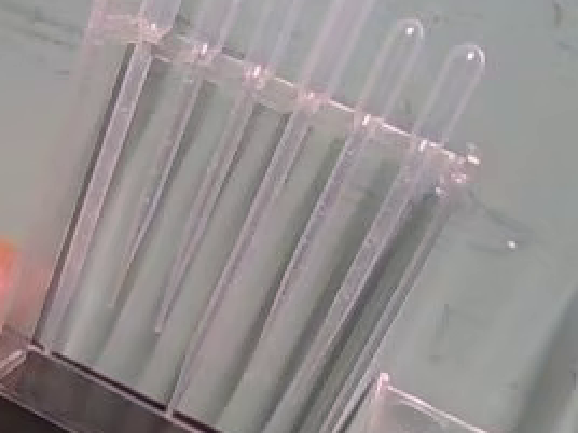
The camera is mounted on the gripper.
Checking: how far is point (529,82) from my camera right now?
Approximately 37.3 cm.
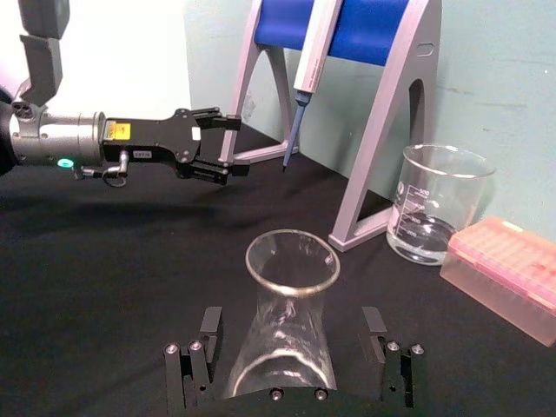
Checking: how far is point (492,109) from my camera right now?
Approximately 37.8 cm.
